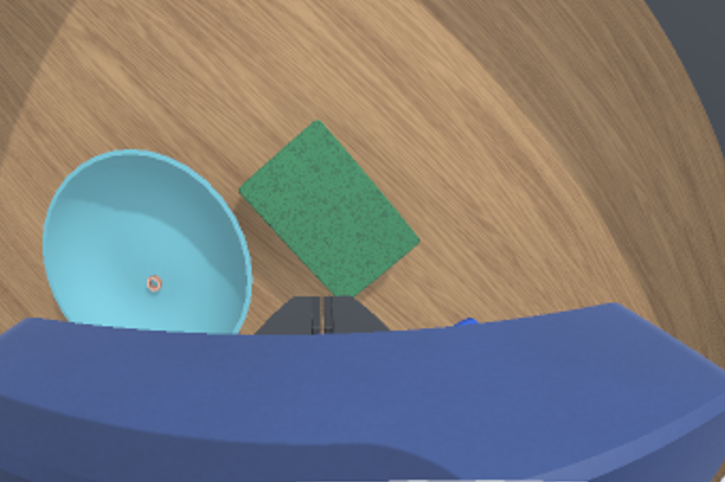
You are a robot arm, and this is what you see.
**Question:** How far to the side of the end effector does the bowl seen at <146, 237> lie, in millimetres? Roughly is fine. Digits only. Positive means left.
**Answer:** 118

**Question:** How far to the side of the end effector does the sponge lie, in millimetres? Roughly is fine. Digits only. Use signs: + is left.
**Answer:** -5

**Question:** How far to the side of the end effector does pixel <489, 295> lie, in millimetres? Roughly is fine. Digits only. Positive means left.
**Answer:** -125

**Question:** How far to the side of the end effector does pixel <355, 28> lie, in millimetres? Roughly is fine. Digits only. Count left as positive.
**Answer:** -22

**Question:** How far to the side of the end effector does pixel <649, 141> lie, in millimetres? Roughly is fine. Digits only. Use signs: + is left.
**Answer:** -284

